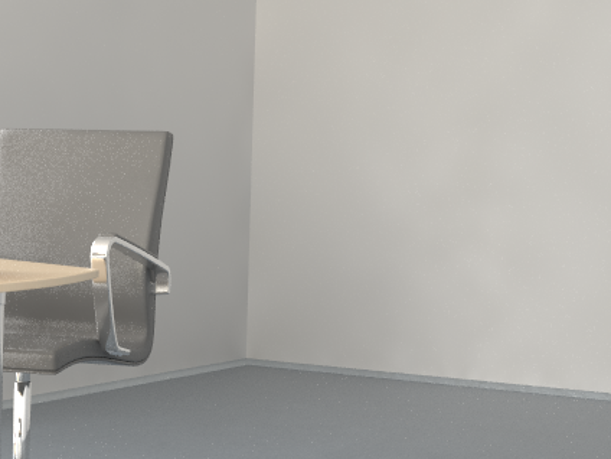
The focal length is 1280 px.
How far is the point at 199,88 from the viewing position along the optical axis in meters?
6.41

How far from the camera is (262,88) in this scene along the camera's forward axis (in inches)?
268

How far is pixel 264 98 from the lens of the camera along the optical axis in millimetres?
6813

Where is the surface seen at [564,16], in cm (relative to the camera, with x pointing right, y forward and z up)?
(122, 600, 100)

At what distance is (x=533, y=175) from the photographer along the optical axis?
607cm

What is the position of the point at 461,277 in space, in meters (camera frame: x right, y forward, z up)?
(0.77, 6.26, -0.24)

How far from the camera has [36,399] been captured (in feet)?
17.7

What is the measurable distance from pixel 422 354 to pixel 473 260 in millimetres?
544

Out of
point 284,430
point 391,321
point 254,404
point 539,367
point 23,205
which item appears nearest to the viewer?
point 23,205

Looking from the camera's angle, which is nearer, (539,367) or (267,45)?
(539,367)

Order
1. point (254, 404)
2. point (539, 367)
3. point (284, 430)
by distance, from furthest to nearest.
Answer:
point (539, 367), point (254, 404), point (284, 430)

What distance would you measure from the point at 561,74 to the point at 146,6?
1973 mm

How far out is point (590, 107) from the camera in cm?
593

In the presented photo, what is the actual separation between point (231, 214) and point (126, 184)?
11.0 ft

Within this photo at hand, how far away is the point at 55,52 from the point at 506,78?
7.01 ft

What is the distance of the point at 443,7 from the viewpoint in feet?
20.7

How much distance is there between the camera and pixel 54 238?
10.9 feet

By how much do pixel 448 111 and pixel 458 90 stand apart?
0.12 metres

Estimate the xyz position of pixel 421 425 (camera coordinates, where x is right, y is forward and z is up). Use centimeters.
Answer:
(46, 508, -78)

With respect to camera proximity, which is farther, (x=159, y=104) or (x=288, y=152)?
(x=288, y=152)

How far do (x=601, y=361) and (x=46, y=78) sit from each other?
9.21 feet

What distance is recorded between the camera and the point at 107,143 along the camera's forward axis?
339cm

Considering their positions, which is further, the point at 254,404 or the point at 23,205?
the point at 254,404
